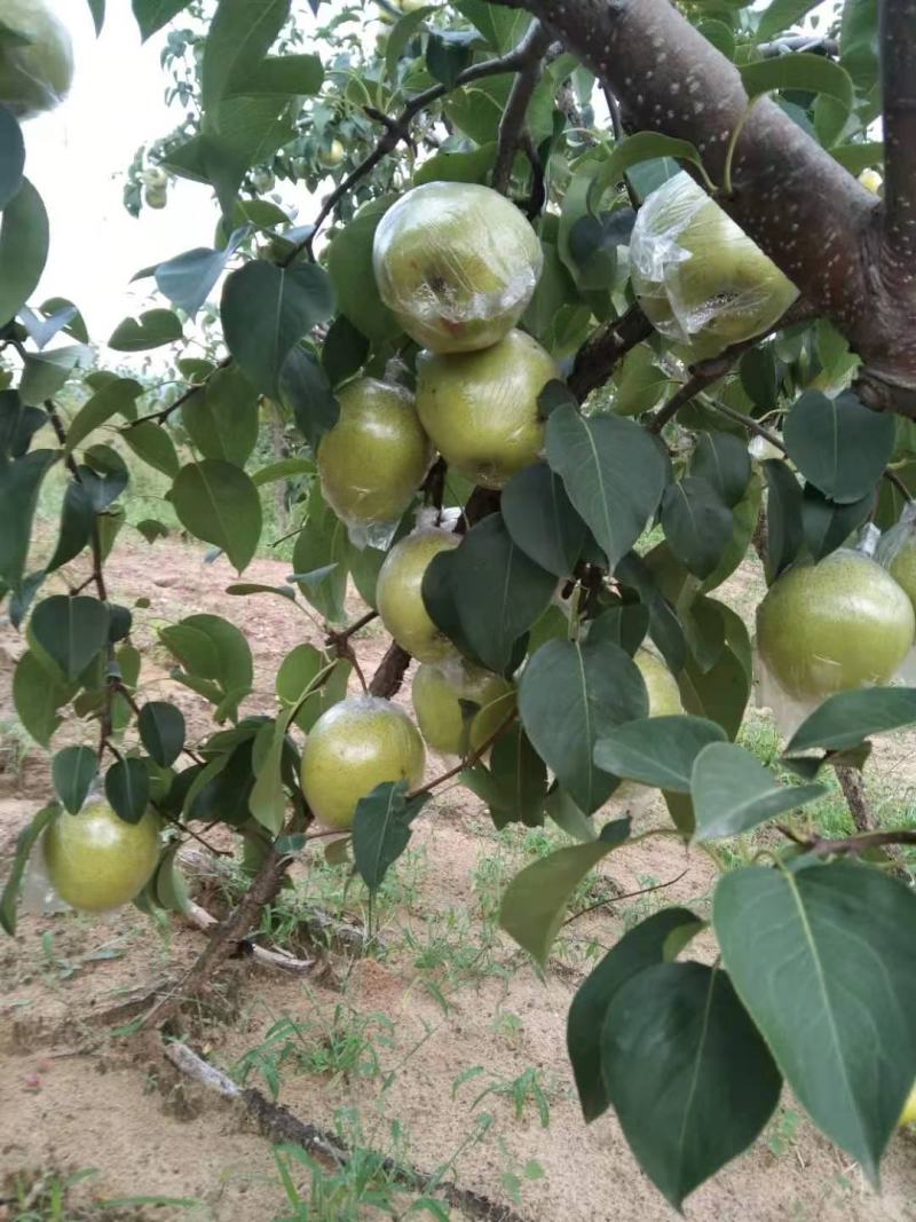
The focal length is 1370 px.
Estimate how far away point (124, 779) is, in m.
0.967
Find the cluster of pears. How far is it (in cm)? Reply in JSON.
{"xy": [395, 446], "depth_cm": 77.2}
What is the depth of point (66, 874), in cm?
98.4
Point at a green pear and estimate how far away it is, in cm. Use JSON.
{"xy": [701, 272], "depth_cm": 70.6}
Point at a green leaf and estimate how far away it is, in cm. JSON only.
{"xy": [684, 1073], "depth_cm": 50.8}
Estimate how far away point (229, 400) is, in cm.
87.1
